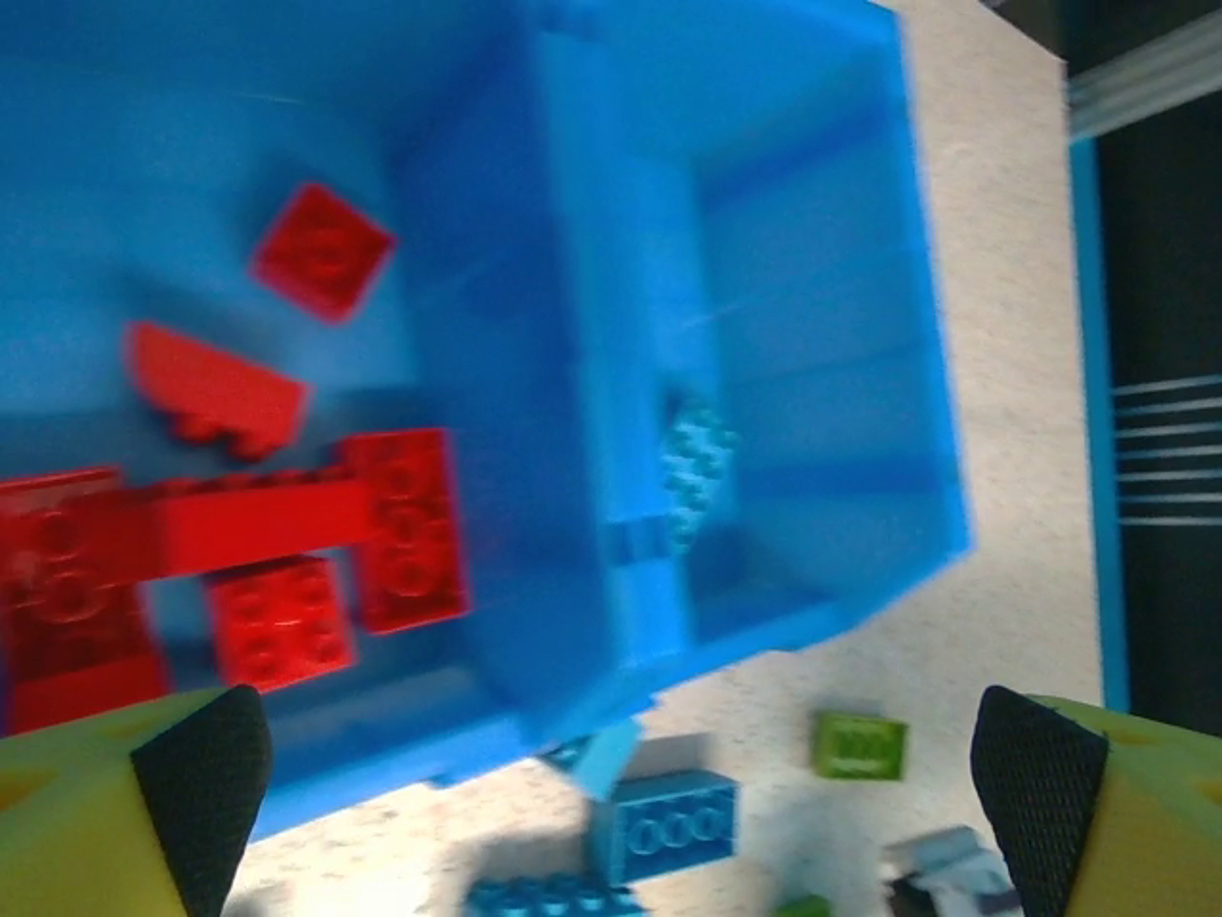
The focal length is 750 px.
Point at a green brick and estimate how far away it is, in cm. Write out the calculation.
Position in the image: (854, 746)
Edge pixels: (856, 780), (861, 717)
Apparent size = √((861 − 856)² + (780 − 717)²) = 63 px
Real size ≈ 3.2 cm
Distance = focal length × real size ÷ apparent size = 750 × 3.2 ÷ 63 = 38.1 cm
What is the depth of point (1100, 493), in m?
0.60
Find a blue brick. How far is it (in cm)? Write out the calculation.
Position in the image: (659, 826)
Edge pixels: (656, 778), (672, 870)
Apparent size = √((672 − 656)² + (870 − 778)²) = 93 px
Real size ≈ 3.6 cm
Distance = focal length × real size ÷ apparent size = 750 × 3.6 ÷ 93 = 29.0 cm
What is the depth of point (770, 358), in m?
0.33
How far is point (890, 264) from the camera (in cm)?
28.1
